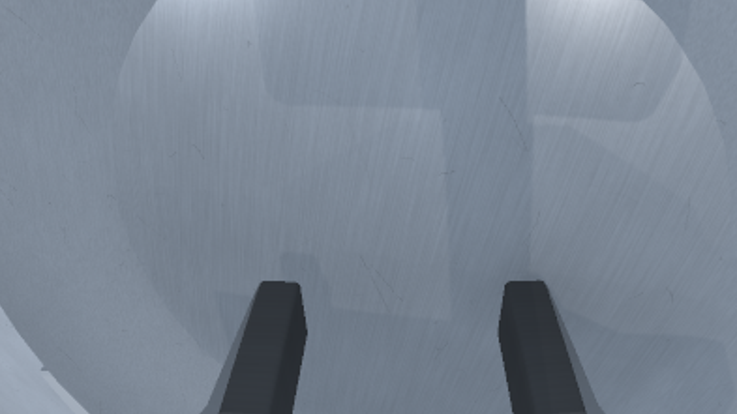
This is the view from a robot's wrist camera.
Prompt: How far ahead, along the approach direction, is the plate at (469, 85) from the gripper fingers in inches? Leave out the unit.
Response: 0.2

Prompt: How far ahead, along the approach direction, is the spot at (239, 300) from the gripper fingers in inches? Leave out the unit.
Response: 0.7

Prompt: To center the plate on the gripper's axis, what sideways and vertical motion is required in inches?
Response: 0.4 right and 1.7 up

Prompt: How far left/right must the TCP travel to sit in line with the spot at (239, 300) in inches?
Response: 1.5 left

